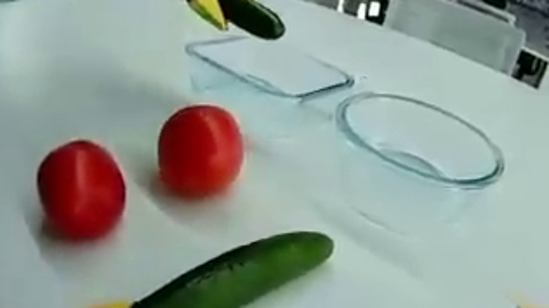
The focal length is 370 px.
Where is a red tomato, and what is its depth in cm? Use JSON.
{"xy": [198, 138], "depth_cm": 26.3}
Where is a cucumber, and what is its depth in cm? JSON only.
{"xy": [191, 303], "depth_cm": 17.0}
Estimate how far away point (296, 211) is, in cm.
30.1
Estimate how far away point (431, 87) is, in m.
0.700
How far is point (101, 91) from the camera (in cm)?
40.2
